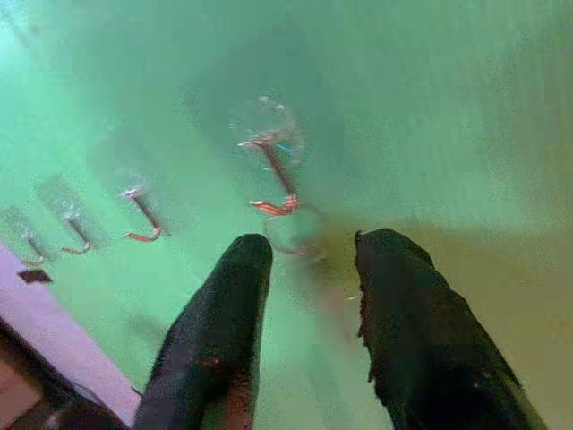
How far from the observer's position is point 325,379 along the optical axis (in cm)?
17.9

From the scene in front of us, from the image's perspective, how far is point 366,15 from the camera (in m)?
0.08

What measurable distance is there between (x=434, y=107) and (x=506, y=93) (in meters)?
0.01

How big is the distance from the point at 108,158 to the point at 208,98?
7.8cm

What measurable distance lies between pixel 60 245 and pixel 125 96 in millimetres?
195

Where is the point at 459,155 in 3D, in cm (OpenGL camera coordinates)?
(4.1, 1.3, -8.6)

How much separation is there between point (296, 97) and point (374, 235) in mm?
43

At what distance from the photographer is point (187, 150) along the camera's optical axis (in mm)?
133

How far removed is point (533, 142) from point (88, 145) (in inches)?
6.86

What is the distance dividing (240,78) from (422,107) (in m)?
0.05

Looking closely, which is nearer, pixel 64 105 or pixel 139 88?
pixel 139 88

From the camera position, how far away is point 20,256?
366 mm

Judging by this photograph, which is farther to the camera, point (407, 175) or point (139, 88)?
point (139, 88)

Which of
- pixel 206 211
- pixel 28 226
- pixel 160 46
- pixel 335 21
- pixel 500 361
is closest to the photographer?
pixel 500 361

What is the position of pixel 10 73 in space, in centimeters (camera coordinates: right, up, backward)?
(-13.1, 6.5, -17.1)

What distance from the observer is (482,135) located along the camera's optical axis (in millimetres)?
82

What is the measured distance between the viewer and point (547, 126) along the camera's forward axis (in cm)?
7.4

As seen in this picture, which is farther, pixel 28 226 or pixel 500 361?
pixel 28 226

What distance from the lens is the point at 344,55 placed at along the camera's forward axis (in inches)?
3.41

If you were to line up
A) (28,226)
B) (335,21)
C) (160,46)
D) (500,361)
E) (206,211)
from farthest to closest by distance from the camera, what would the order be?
(28,226) > (206,211) > (160,46) > (335,21) > (500,361)

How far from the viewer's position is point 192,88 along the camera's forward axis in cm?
11.5

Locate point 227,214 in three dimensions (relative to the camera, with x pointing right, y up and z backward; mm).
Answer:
(-23, -2, -142)

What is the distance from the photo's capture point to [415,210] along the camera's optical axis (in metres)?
0.10
